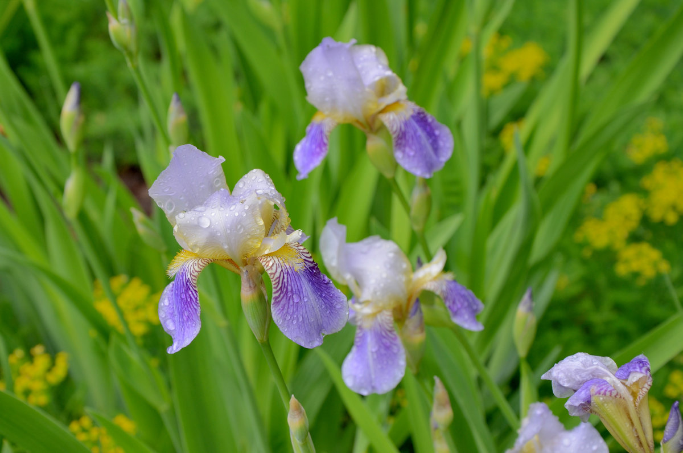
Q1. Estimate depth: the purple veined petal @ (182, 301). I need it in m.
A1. 0.355 m

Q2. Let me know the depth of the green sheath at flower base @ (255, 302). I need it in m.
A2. 0.355 m

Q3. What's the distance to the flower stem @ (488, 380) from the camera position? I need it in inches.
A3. 17.9 in

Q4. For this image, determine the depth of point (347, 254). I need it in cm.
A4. 45.5 cm

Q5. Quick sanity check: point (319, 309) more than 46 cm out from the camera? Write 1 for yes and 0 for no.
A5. 0

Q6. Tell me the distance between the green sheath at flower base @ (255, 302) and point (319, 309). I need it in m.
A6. 0.027 m

